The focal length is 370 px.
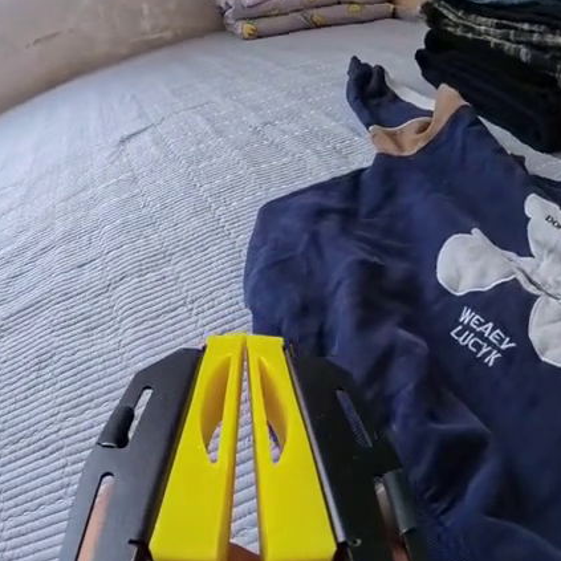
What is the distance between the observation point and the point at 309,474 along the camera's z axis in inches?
2.86

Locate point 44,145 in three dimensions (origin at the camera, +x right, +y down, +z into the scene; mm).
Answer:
(-577, -352, 788)

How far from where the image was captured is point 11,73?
1.254 meters

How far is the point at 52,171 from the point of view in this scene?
65.0 cm

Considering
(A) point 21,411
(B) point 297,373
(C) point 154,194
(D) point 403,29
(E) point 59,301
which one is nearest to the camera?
(B) point 297,373

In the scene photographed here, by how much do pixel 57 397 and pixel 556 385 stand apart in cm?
40.0

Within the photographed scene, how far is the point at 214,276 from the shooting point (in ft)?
1.206

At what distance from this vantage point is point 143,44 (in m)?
1.461

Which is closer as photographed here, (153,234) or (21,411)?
(21,411)

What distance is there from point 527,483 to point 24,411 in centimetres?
39.6

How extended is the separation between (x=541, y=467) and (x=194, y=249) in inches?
14.68

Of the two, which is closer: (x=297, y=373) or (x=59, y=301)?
(x=297, y=373)

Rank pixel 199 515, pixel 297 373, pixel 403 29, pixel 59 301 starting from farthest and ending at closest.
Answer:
1. pixel 403 29
2. pixel 59 301
3. pixel 297 373
4. pixel 199 515

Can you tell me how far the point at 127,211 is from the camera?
487mm

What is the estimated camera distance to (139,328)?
0.329 meters

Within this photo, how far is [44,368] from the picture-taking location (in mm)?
306

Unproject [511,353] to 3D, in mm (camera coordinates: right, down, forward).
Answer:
(170, 49, 240)

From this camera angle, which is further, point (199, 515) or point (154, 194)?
point (154, 194)

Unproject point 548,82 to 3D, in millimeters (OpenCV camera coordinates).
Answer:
(444, -337, 484)

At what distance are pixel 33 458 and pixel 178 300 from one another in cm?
19.5

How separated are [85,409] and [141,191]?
347mm

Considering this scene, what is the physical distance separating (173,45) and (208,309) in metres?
1.585

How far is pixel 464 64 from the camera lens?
0.590 m
